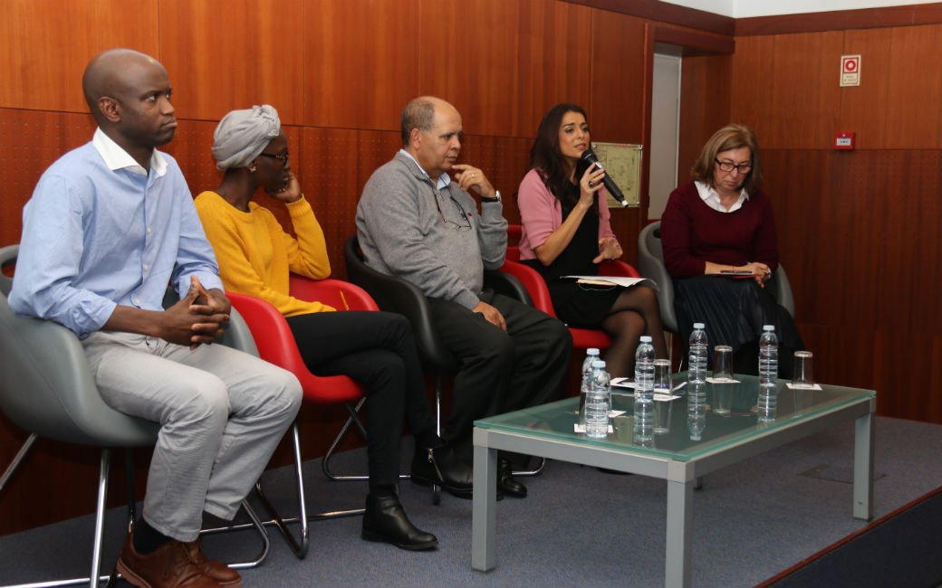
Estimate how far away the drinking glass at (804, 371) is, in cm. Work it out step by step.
Edges: (805, 350), (802, 386)
Actual size ≈ 12.4 cm
Size in the image = √((805 - 802)² + (386 - 350)²) = 36 px
Focal length ≈ 980 px
Depth = focal length · actual size / size in the image = 980 · 12.4 / 36 = 337.6 cm
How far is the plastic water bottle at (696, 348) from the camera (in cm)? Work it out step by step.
Edges: (698, 322), (698, 381)
Actual size ≈ 22.6 cm
Size in the image = 381 - 322 = 59 px
Depth = focal length · actual size / size in the image = 980 · 22.6 / 59 = 375.4 cm
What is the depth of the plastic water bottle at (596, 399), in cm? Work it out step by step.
Edges: (597, 360), (598, 438)
Actual size ≈ 21.4 cm
Size in the image = √((598 - 597)² + (438 - 360)²) = 78 px
Depth = focal length · actual size / size in the image = 980 · 21.4 / 78 = 268.9 cm
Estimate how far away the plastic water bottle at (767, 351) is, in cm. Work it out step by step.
Edges: (769, 324), (767, 385)
Actual size ≈ 21.1 cm
Size in the image = √((769 - 767)² + (385 - 324)²) = 61 px
Depth = focal length · actual size / size in the image = 980 · 21.1 / 61 = 339.0 cm
